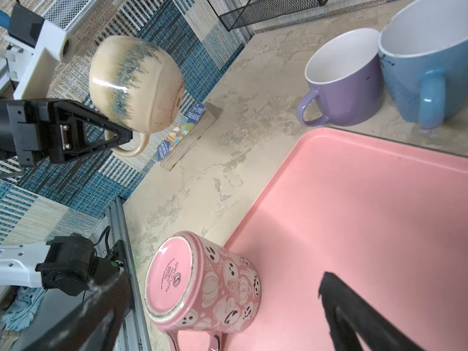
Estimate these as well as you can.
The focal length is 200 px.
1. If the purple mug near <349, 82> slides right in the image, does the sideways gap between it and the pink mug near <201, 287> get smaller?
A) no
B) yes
A)
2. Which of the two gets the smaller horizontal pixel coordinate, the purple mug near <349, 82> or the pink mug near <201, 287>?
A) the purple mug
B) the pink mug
B)
